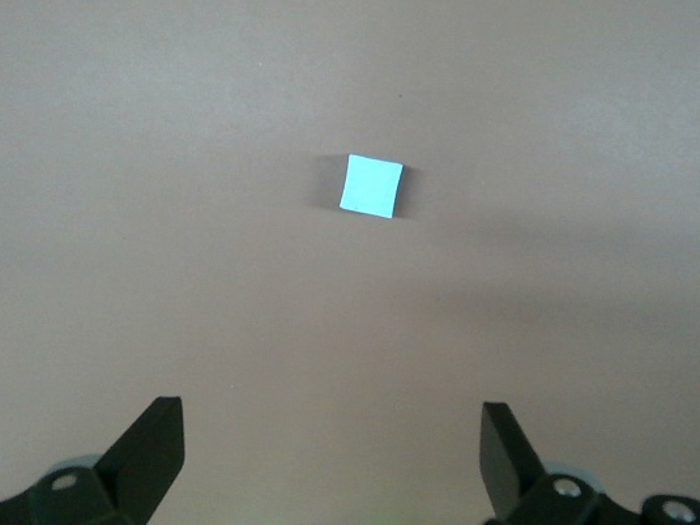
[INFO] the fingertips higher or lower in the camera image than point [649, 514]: higher
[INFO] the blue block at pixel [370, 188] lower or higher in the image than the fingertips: higher
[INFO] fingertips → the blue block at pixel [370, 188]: 404 mm
